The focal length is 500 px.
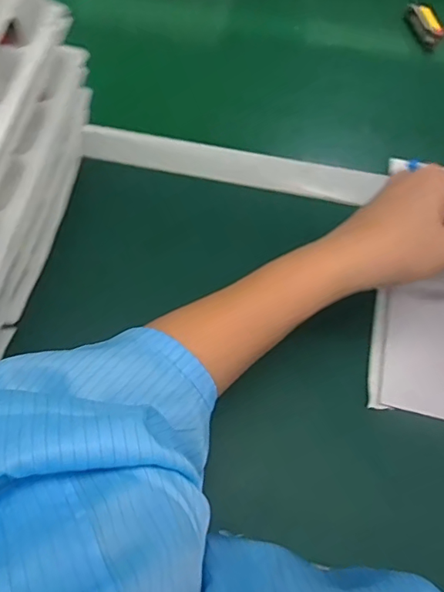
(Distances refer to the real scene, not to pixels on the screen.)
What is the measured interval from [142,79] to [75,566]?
52.8 centimetres

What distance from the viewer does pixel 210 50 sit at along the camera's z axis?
1.792 feet

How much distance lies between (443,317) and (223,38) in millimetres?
358

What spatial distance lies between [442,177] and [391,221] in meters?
0.044

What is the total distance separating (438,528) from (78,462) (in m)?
0.279

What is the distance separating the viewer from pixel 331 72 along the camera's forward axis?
521mm

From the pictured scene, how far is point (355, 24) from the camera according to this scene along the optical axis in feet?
2.519

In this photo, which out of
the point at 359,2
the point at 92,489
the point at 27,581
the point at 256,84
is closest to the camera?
the point at 27,581

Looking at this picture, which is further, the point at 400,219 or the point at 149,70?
the point at 149,70

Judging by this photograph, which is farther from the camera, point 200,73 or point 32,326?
point 200,73

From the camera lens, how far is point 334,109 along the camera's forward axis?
525 mm

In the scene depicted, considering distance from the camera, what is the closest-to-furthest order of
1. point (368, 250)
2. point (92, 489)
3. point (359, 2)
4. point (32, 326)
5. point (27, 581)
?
1. point (27, 581)
2. point (92, 489)
3. point (368, 250)
4. point (32, 326)
5. point (359, 2)

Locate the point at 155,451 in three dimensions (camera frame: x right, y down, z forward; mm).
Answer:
(-29, 67, 209)

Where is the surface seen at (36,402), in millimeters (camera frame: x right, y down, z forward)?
(-85, 49, 216)

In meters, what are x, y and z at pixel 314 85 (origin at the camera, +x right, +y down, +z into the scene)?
(0.089, -0.207, 0.518)

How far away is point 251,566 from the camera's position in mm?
233

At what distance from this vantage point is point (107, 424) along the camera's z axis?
20.7 cm

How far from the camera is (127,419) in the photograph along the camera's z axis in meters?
0.212

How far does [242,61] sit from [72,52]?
22.0cm

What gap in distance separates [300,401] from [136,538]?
0.221 meters

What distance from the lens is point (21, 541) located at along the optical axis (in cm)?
17.3

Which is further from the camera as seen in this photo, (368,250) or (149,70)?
(149,70)

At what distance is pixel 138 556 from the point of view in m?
0.174
